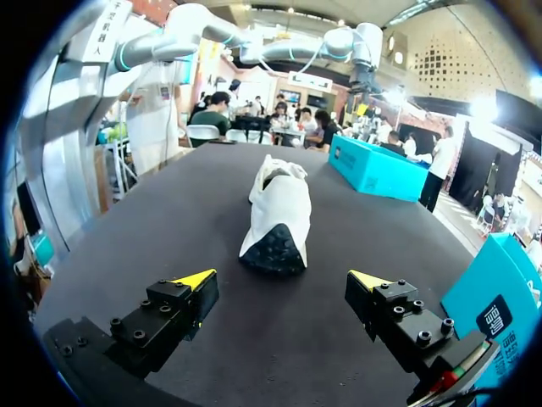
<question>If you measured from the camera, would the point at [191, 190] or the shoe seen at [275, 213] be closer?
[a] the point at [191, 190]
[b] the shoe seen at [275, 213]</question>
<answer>b</answer>
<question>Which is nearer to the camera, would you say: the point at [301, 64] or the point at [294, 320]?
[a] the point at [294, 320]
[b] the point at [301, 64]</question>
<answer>a</answer>
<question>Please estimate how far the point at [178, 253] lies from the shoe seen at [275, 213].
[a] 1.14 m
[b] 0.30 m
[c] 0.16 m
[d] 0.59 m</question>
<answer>c</answer>
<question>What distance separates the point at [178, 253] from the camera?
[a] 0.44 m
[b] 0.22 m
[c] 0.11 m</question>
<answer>b</answer>
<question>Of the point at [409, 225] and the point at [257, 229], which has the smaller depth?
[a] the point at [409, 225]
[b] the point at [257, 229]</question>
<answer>b</answer>
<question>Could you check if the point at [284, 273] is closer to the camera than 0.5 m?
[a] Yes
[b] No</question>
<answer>a</answer>
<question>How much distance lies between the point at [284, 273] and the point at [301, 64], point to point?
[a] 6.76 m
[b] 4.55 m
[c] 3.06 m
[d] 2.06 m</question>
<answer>a</answer>
